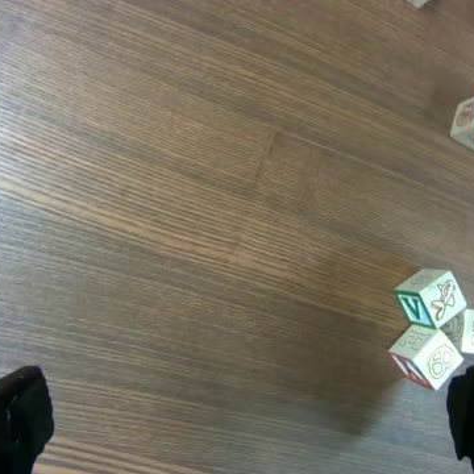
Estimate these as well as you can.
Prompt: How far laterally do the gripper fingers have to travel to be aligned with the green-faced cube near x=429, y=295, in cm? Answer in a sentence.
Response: The TCP must translate sideways to align with the green-faced cube near x=429, y=295, by 11.6 centimetres right.

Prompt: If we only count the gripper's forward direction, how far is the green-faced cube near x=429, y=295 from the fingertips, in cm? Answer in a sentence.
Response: Looking down the gripper's axis, the fingertips are behind the green-faced cube near x=429, y=295 by 16.7 centimetres.

